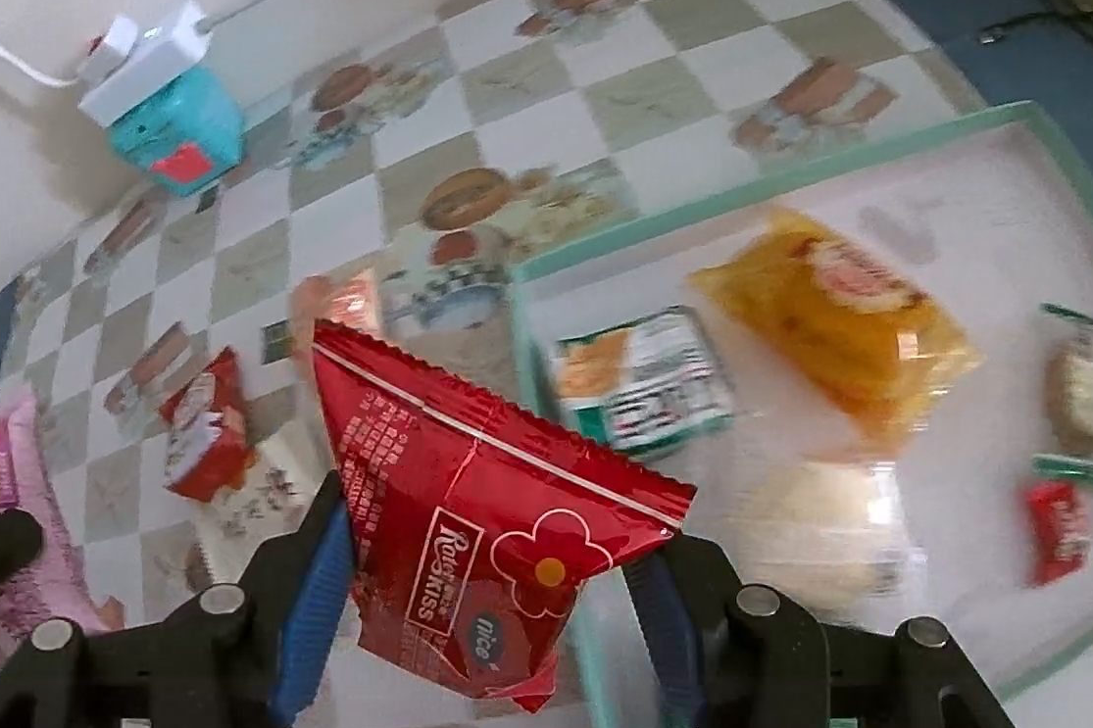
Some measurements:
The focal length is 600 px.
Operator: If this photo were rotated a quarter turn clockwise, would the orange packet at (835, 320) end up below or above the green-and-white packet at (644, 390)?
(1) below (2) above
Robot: (1) below
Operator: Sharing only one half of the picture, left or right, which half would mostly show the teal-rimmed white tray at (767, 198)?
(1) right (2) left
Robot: (1) right
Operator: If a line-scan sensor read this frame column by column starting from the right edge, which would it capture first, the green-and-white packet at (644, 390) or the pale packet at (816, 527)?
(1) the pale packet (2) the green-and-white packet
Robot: (1) the pale packet
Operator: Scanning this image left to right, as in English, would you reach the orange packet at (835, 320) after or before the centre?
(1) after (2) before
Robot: (1) after
